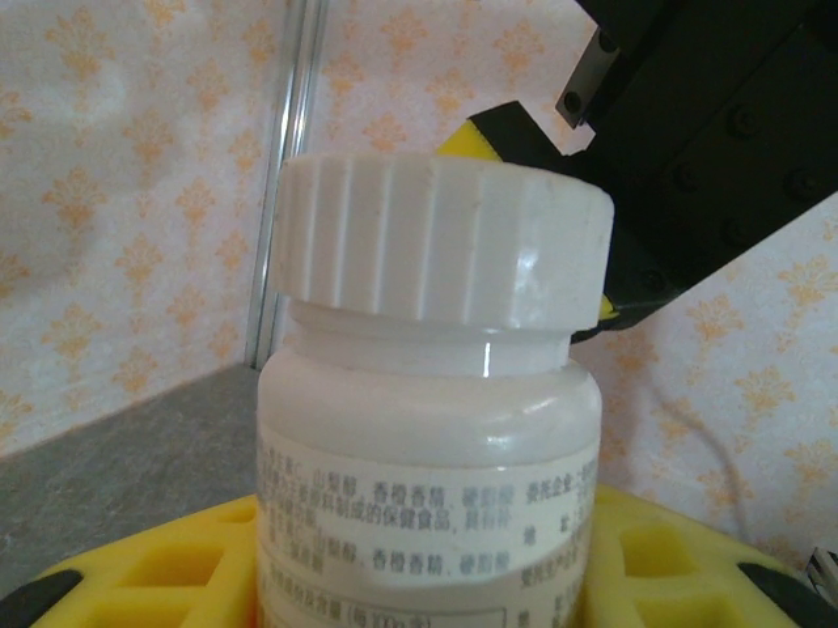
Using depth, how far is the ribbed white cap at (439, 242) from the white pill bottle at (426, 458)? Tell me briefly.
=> About 22mm.
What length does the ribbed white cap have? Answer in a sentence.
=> It comes to about 41mm.
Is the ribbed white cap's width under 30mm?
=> yes
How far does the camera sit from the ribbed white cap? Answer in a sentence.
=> Its depth is about 53mm.
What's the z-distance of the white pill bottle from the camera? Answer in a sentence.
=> It's 53mm away.
